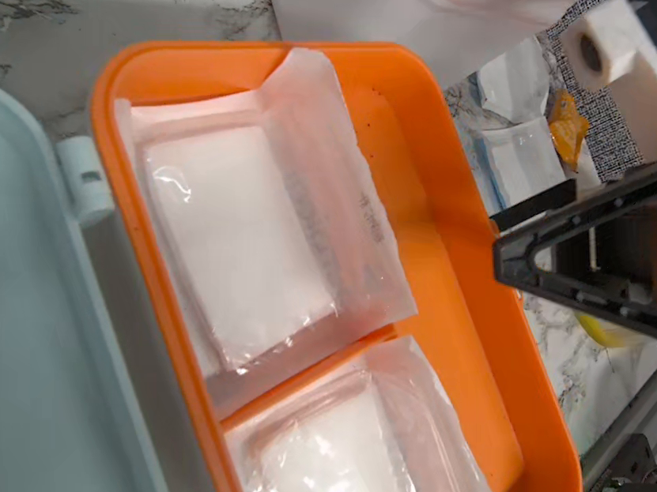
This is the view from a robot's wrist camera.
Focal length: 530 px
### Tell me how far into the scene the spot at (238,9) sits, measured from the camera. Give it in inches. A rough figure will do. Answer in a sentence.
The distance from the camera to the spot at (238,9) is 14 inches.

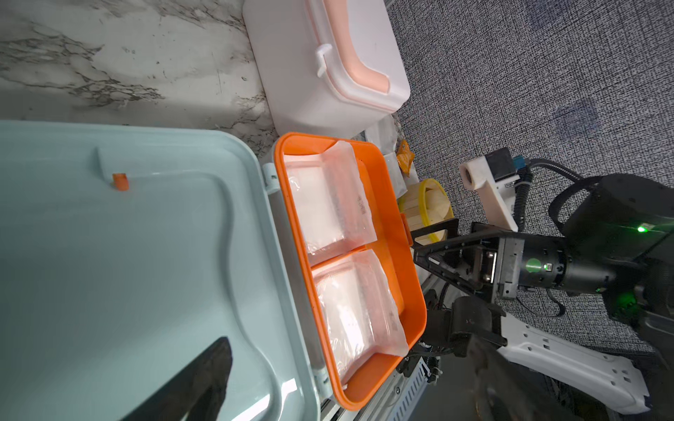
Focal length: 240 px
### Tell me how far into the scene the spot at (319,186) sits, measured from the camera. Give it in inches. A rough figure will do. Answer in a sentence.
The distance from the camera to the spot at (319,186) is 10 inches.

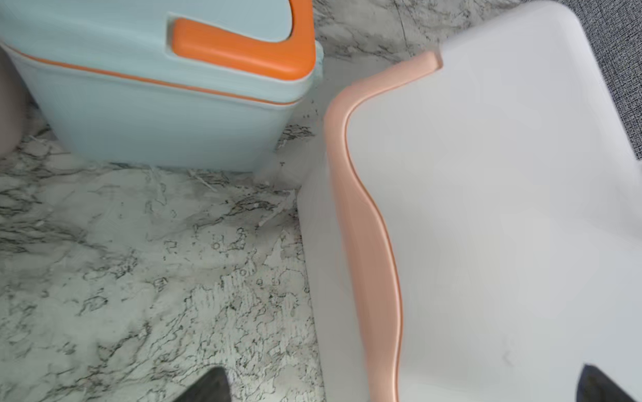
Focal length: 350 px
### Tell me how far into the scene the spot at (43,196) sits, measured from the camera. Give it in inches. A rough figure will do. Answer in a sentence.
The distance from the camera to the spot at (43,196) is 11 inches.

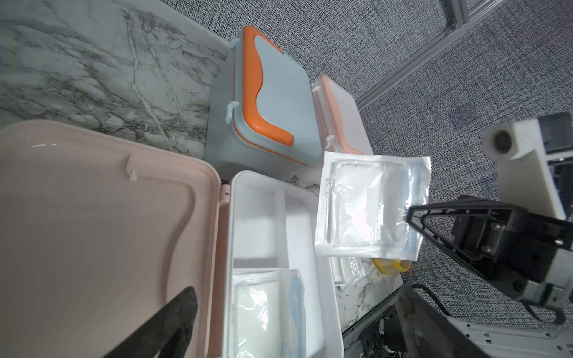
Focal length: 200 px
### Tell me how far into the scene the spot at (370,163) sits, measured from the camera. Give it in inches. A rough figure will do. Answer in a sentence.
The distance from the camera to the spot at (370,163) is 8 inches.

